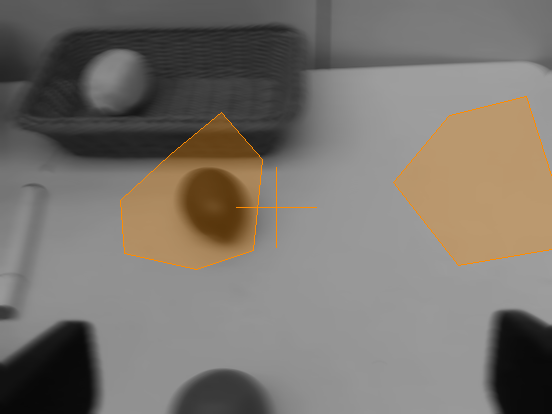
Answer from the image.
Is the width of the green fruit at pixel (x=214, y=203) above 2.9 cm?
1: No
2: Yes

2

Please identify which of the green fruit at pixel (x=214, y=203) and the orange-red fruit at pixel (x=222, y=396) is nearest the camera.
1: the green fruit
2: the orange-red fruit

2

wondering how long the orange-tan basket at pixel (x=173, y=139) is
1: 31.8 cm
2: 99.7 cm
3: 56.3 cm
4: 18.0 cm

1

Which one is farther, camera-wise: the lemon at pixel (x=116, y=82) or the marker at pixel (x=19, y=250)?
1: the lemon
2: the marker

1

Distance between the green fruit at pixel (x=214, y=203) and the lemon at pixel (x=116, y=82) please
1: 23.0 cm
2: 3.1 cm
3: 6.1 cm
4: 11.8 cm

1

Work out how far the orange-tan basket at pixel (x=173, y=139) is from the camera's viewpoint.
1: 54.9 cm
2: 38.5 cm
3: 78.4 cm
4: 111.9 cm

1

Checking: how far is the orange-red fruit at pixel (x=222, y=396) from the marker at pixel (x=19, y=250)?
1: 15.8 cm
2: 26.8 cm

2

